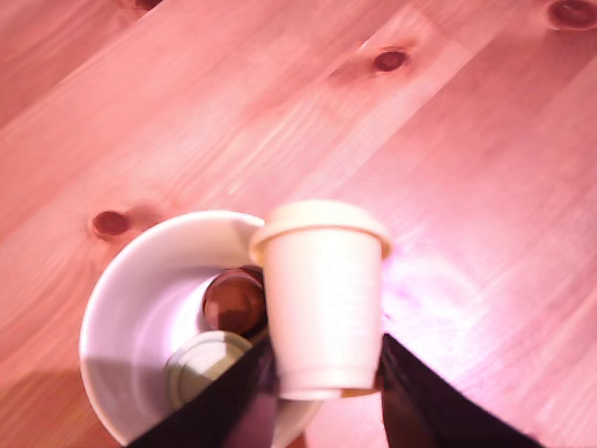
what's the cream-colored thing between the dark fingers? It's a small paper-style coffee cup with a lid.
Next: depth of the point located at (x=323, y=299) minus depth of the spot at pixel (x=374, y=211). -14.1 cm
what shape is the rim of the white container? round
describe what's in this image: A gripper holds a small pale lidded cup over a white round container with a few items inside, on a wooden surface with knots.
